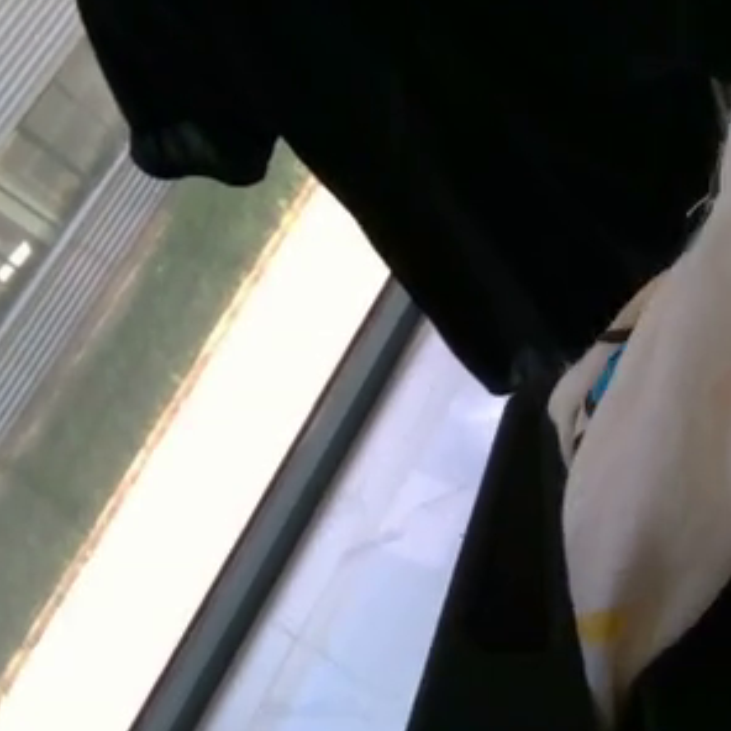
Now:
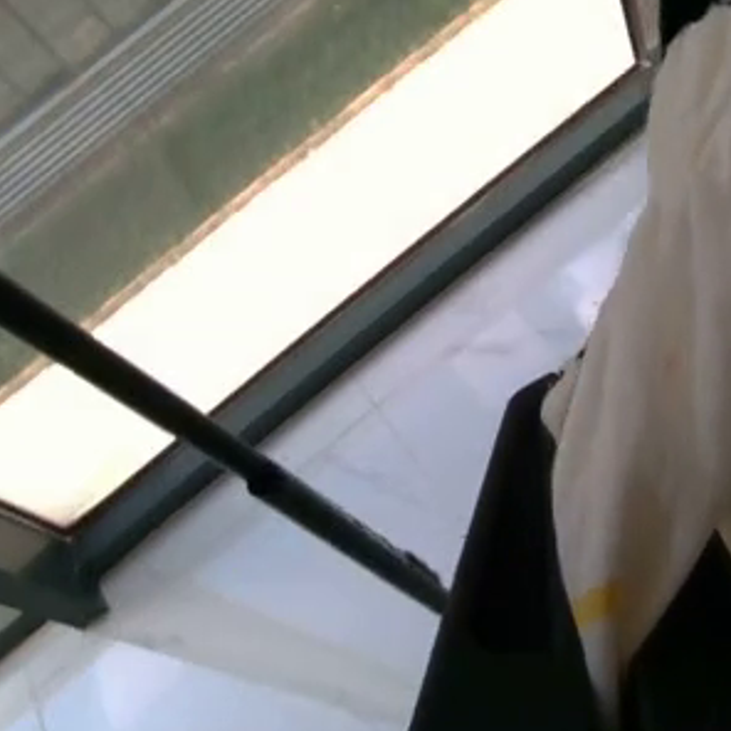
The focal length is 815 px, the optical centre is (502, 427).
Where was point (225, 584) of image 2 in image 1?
out of view
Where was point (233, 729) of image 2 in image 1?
out of view
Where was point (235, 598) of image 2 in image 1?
out of view
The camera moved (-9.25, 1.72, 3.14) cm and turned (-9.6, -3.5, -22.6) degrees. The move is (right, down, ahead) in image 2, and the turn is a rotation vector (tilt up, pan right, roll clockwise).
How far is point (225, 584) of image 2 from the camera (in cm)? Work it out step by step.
Match in image 1: out of view, so can't triangulate
Depth by eye: about 115.1 cm
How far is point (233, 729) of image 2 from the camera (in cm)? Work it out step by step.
Match in image 1: out of view, so can't triangulate
Depth by eye: about 105.9 cm
